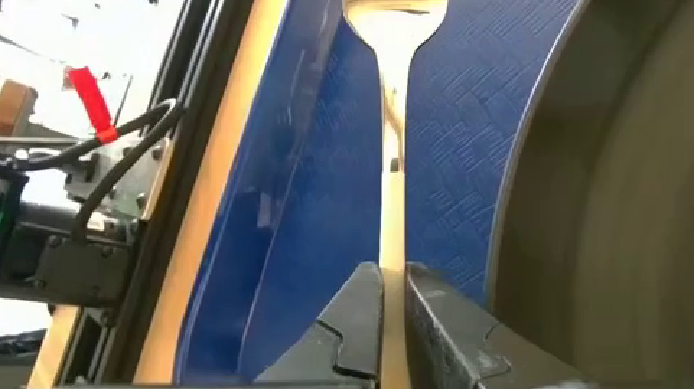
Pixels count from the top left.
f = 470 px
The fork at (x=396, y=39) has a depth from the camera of 12 cm.
